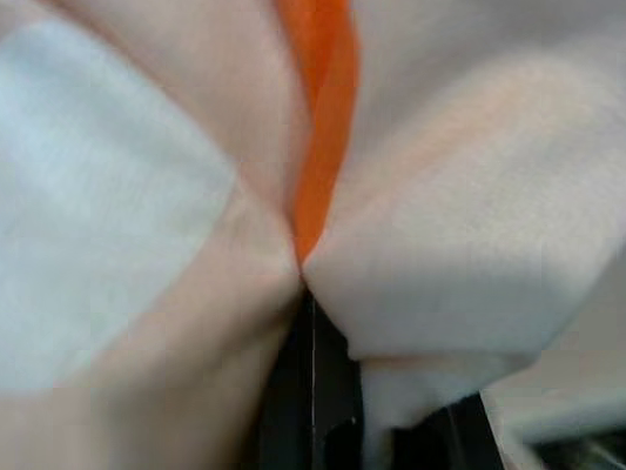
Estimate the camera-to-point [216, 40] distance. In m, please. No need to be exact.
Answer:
0.08 m
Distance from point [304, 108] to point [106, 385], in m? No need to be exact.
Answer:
0.05 m
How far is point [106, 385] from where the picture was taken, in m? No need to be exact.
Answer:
0.06 m
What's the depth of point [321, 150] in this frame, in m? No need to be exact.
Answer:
0.08 m
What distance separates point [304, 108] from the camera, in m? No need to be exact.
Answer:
0.08 m
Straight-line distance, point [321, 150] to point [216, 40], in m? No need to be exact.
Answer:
0.03 m
